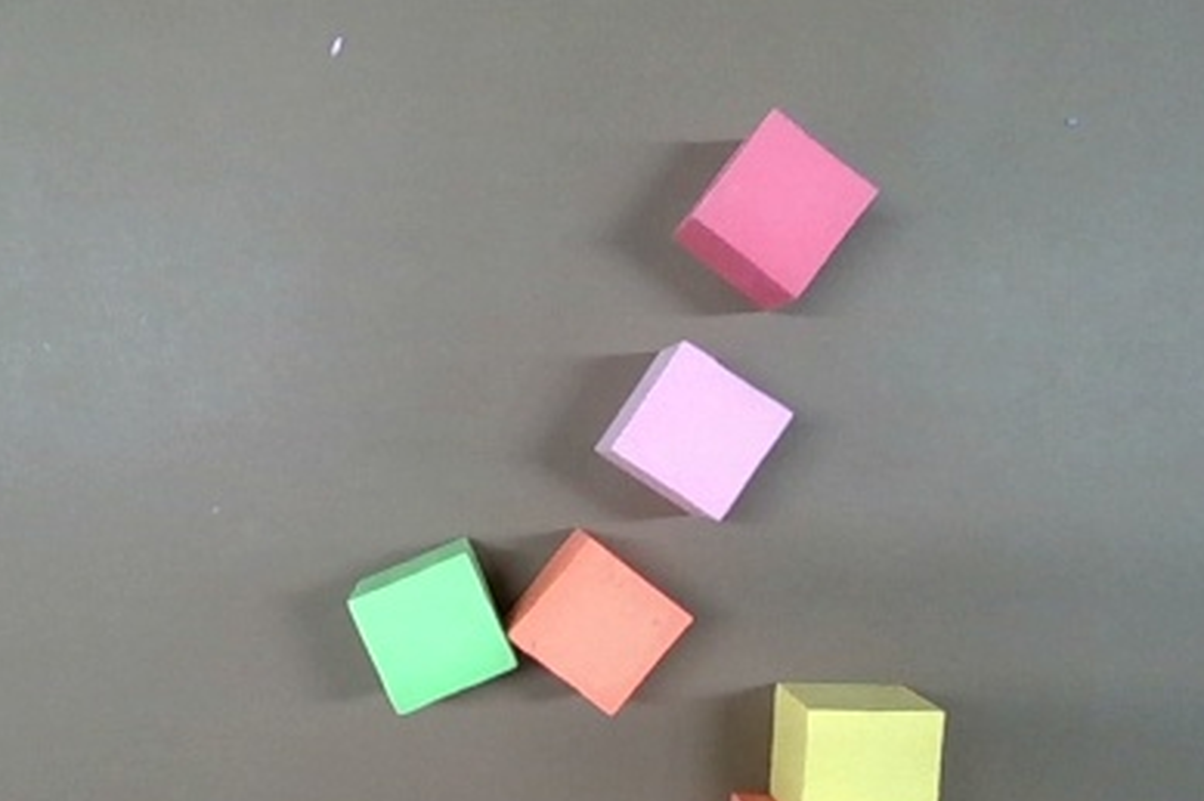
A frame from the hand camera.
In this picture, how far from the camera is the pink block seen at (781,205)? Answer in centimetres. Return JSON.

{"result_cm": 53.1}

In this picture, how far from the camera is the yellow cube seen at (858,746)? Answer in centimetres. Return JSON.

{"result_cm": 55.3}

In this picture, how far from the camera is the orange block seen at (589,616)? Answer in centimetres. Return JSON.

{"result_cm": 55.2}

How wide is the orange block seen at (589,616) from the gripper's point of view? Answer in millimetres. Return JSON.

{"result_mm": 66}

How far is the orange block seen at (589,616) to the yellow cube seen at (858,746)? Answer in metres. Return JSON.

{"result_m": 0.139}

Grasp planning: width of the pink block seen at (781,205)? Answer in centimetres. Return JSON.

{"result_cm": 6.2}

